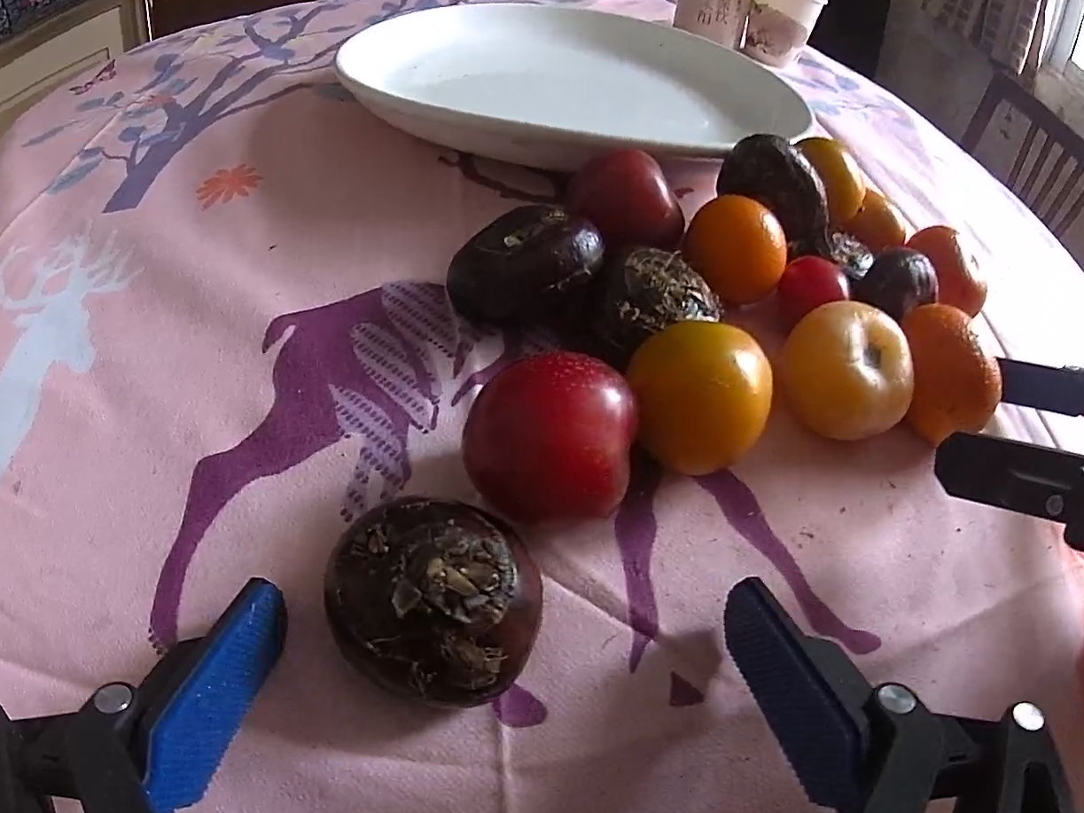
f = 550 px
In the robot's view, is the red fruit @ (547, 437) wider than 2 centimetres?
yes
On screen, must the white plate @ (533, 85) move down or up to reach the red fruit @ (547, 437)?
down
Look at the dark brown round fruit @ (429, 585). Is the white plate @ (533, 85) closer to the camera than that, or farther?
farther
In this gripper camera view, is the dark brown round fruit @ (429, 585) narrow enough to fit between fingers that open to 5.9 centimetres?
yes
The white plate @ (533, 85) doesn't move, so does the red fruit @ (547, 437) have to travel farther from the camera or closer to the camera to get to it?
farther
If the robot picked up the dark brown round fruit @ (429, 585), which way would it have to carry it in the image to reach the red fruit @ (547, 437), down or up?
up
